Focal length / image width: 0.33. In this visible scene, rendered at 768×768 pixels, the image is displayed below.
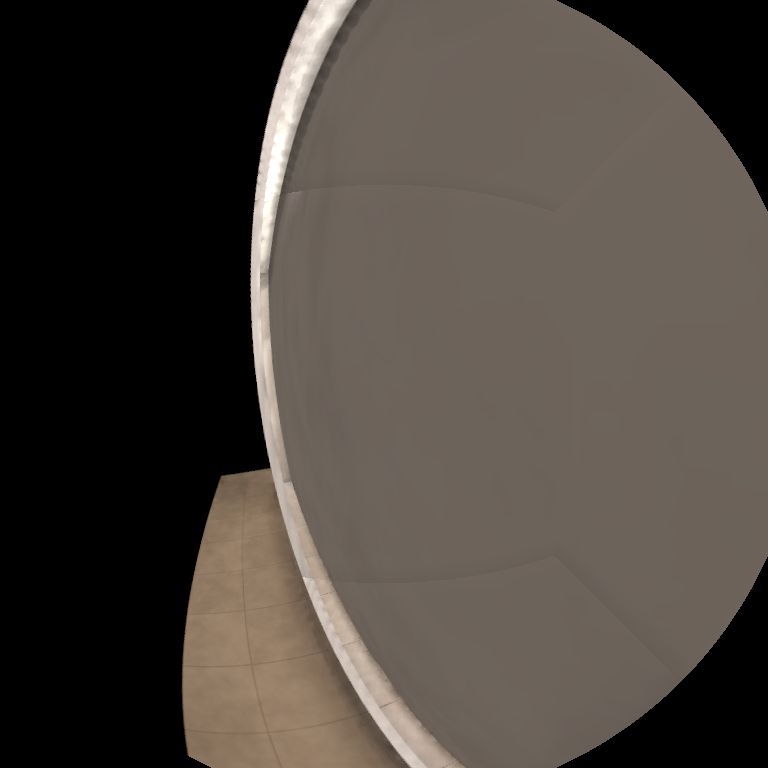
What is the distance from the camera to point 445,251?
0.131 metres

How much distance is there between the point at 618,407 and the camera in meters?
0.062

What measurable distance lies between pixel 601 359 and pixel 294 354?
77.8 cm

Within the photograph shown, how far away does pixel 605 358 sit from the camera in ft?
0.214

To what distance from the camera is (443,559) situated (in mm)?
167

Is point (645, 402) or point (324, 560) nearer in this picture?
point (645, 402)

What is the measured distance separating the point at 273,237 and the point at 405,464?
2113mm

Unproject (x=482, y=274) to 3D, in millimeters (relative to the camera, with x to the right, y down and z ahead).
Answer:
(49, -54, 111)

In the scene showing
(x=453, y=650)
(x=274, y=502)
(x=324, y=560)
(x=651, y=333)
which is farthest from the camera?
(x=274, y=502)

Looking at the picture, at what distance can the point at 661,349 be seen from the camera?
4.5 cm

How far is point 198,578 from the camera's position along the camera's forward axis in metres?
1.047

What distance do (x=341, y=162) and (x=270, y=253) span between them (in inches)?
91.28

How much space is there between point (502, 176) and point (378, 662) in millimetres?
1333

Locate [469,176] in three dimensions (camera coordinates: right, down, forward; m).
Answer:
(0.046, -0.113, 0.100)

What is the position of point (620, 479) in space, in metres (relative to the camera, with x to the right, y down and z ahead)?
(0.087, 0.035, 0.059)

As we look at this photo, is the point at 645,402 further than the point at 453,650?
No

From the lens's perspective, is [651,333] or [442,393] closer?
[651,333]

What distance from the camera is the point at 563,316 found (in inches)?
3.08

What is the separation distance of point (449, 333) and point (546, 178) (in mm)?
99

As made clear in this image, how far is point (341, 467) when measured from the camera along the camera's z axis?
0.402m

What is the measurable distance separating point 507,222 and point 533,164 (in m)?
0.033

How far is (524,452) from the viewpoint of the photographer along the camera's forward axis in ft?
0.335

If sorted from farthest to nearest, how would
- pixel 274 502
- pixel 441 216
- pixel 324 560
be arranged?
pixel 274 502 > pixel 324 560 > pixel 441 216
